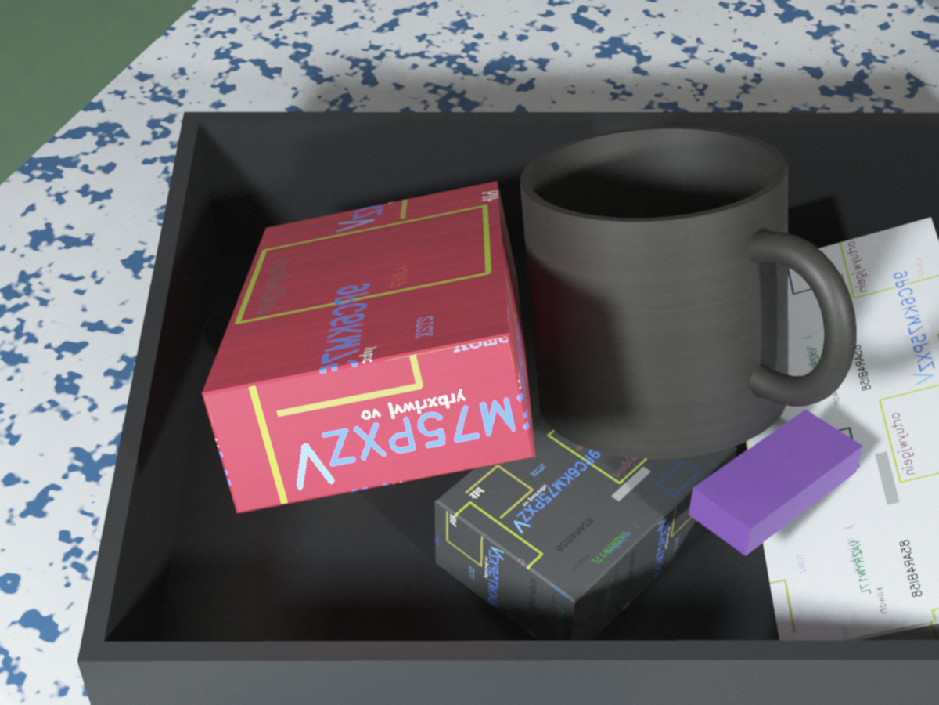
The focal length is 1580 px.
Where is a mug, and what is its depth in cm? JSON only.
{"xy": [670, 291], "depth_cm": 49.8}
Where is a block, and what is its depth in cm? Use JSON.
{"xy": [775, 481], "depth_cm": 52.0}
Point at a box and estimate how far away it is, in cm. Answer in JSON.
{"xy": [568, 531], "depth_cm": 53.7}
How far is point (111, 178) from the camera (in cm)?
72.7
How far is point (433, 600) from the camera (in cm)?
56.1
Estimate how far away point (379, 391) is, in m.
0.46
